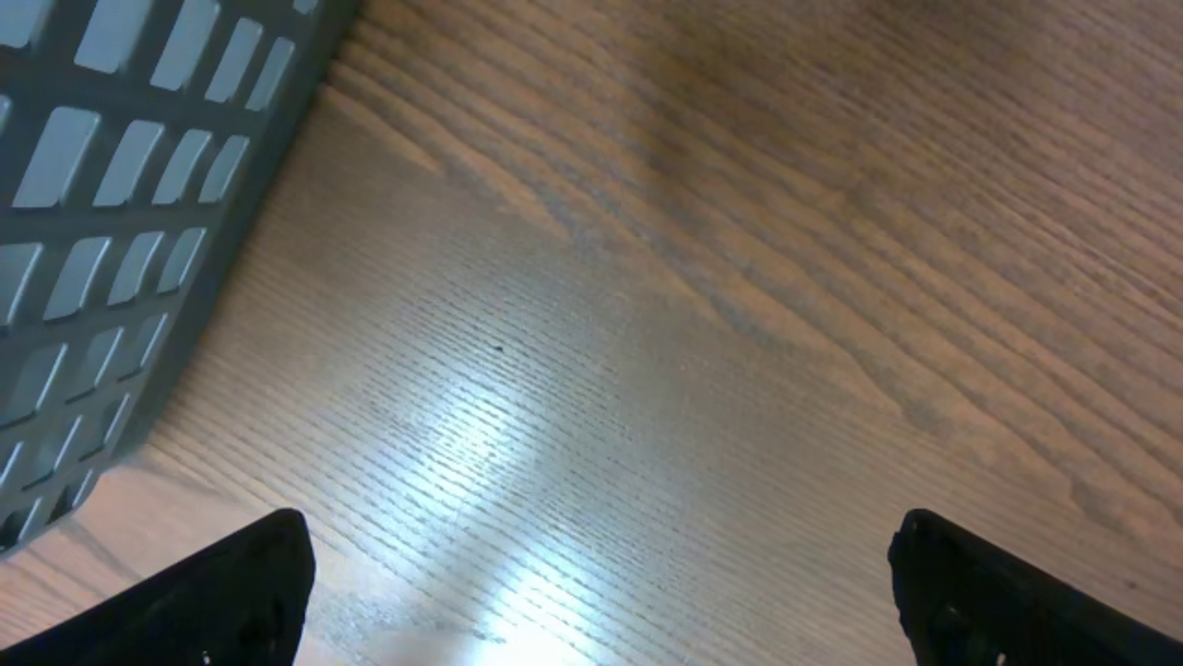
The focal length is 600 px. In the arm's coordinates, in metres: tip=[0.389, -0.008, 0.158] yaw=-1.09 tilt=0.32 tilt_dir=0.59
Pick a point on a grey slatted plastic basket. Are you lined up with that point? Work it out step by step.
Grey slatted plastic basket: pixel (158, 89)
Where the gripper would land: (607, 359)
Error right in the image ≈ -0.117 m
Error up in the image ≈ 0.088 m
Image right, in the arm's axes = (cos(yaw), sin(yaw)) = (cos(-1.09), sin(-1.09)) = (0.462, -0.887)
Image up, in the arm's axes = (-sin(yaw), cos(yaw)) = (0.887, 0.462)
Move = error right × image right + error up × image up = -0.117 × (0.462, -0.887) + 0.088 × (0.887, 0.462) = (0.024, 0.144) m
Goal = tip + move = (0.389, -0.008) + (0.024, 0.144) = (0.413, 0.136) m
Distance to move = √(0.024² + 0.144²) = 0.146 m
Lined up (within 0.02 m)? 0.146 ≥ 0.02, so no
